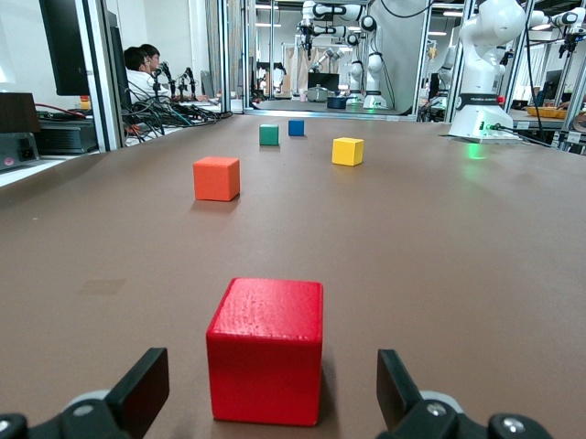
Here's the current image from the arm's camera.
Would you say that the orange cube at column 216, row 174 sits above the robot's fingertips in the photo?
yes
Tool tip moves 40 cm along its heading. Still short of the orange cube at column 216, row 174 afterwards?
no
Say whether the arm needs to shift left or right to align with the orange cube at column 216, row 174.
left
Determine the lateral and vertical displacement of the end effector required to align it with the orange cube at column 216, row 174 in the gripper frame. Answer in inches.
3.6 in left, 3.9 in up
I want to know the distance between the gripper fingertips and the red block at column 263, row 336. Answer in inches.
1.0 in
